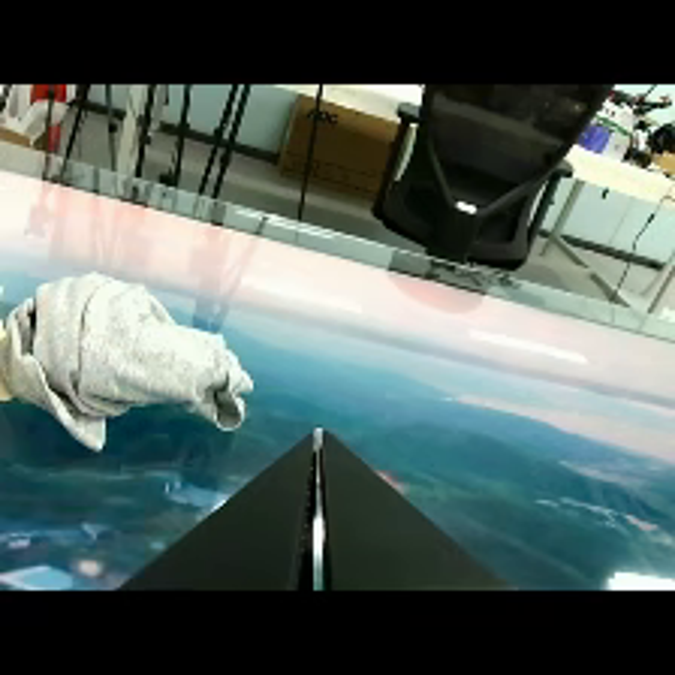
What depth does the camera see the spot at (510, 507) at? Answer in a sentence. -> I'd estimate 550 mm.
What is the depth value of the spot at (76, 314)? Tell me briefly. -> Roughly 506 mm.
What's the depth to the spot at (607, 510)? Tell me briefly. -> Looks like 583 mm.
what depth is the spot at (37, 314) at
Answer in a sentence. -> The depth is 503 mm.
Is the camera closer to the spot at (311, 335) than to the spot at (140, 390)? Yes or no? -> no
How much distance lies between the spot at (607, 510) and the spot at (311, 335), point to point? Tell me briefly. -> About 304 mm apart.
